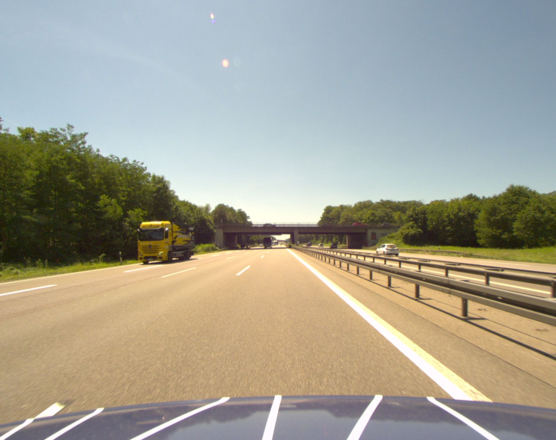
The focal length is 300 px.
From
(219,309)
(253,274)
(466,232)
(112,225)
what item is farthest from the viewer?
(466,232)

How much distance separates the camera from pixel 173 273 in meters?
17.4

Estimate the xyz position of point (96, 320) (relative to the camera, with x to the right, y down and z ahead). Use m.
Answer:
(-4.25, 2.35, 6.73)

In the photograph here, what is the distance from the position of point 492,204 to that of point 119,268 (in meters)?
69.0

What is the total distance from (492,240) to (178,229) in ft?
211

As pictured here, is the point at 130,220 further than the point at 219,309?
Yes

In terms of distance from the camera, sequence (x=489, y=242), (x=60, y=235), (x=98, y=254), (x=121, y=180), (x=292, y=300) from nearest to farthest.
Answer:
1. (x=292, y=300)
2. (x=60, y=235)
3. (x=98, y=254)
4. (x=121, y=180)
5. (x=489, y=242)

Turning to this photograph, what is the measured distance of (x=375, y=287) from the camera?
33.8 ft

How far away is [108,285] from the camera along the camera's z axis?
1277 cm

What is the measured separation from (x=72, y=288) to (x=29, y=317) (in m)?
5.73

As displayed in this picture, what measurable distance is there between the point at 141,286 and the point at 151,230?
16.1 metres

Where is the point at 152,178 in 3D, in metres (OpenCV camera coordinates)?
(-18.60, -5.85, 44.51)

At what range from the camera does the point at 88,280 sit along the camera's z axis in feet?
49.6

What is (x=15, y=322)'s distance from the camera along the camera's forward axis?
668cm

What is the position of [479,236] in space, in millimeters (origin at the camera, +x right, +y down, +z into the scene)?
(50719, 4447, 74817)

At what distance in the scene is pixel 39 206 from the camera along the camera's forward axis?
1114 inches

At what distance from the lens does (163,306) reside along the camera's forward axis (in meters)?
7.92

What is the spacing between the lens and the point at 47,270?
2194 cm

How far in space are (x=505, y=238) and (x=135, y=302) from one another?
229 feet

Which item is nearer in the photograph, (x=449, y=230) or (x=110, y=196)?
(x=110, y=196)

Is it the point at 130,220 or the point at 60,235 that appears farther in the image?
the point at 130,220

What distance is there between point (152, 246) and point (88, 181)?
13.2 meters

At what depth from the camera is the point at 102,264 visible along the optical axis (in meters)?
26.9
